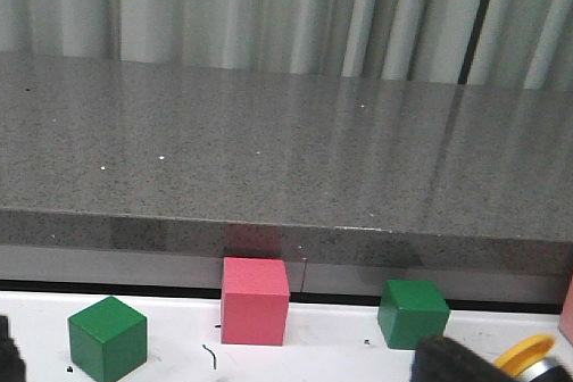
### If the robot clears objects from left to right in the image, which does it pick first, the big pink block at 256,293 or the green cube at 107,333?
the green cube

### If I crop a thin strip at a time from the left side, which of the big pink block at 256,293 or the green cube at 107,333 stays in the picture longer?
the big pink block

